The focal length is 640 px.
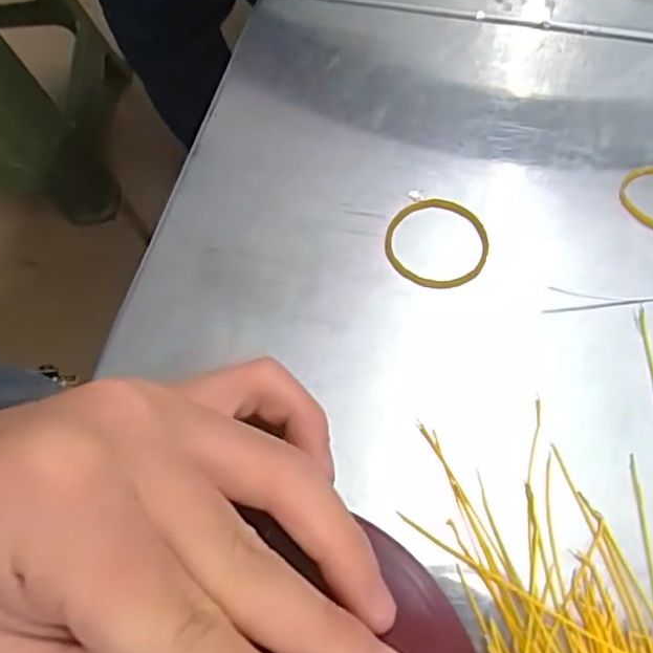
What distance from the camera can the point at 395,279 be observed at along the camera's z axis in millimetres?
215

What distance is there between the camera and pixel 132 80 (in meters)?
1.239

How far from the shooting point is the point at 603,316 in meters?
0.203

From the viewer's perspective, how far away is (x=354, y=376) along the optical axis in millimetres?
202

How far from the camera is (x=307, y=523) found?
0.516 ft

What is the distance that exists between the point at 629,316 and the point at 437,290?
0.210ft

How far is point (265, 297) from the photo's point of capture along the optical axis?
0.711 ft

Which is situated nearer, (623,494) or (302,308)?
(623,494)

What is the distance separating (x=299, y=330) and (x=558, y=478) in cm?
9.2

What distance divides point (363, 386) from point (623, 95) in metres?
0.169

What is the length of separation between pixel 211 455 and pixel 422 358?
75 mm

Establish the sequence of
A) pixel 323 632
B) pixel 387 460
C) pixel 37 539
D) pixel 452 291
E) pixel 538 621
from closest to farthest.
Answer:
1. pixel 37 539
2. pixel 323 632
3. pixel 538 621
4. pixel 387 460
5. pixel 452 291

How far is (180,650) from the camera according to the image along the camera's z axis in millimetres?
127

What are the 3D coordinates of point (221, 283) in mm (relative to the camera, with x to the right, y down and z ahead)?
(-34, -15, 222)

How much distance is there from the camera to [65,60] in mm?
1229

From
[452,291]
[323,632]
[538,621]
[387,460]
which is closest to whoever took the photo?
[323,632]

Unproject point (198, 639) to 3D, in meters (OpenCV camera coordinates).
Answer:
(-0.023, 0.059, 0.130)

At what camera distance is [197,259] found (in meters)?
0.227

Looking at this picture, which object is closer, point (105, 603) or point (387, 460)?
point (105, 603)

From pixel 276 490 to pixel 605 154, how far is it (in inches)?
7.90

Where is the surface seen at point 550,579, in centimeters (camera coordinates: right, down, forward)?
(6.2, 6.9, 17.3)

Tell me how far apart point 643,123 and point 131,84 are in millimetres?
1169

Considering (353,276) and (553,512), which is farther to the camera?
(353,276)
